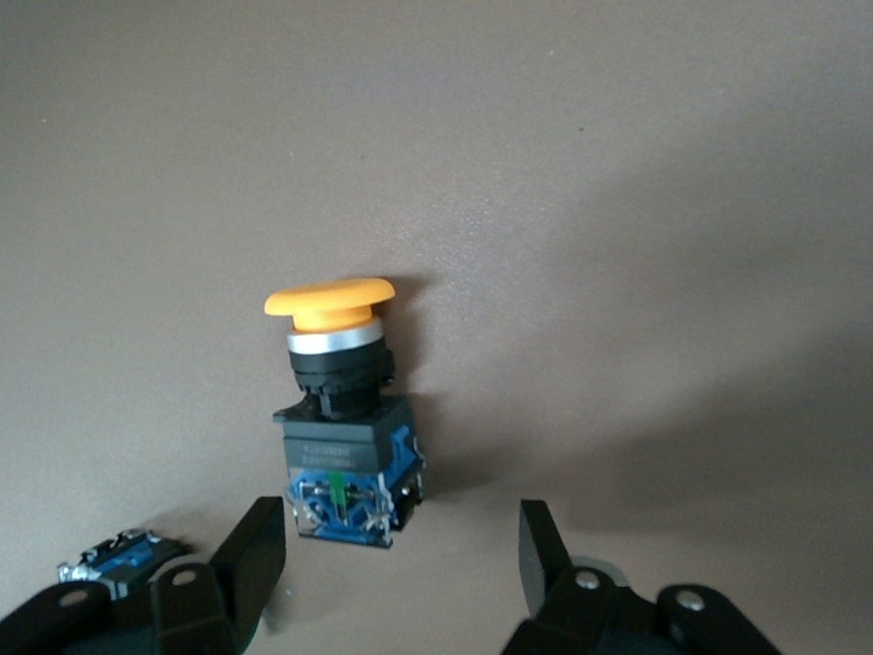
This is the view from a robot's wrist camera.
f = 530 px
the yellow button grasp width (millimeters): 15
length (the yellow button) (millimeters): 35
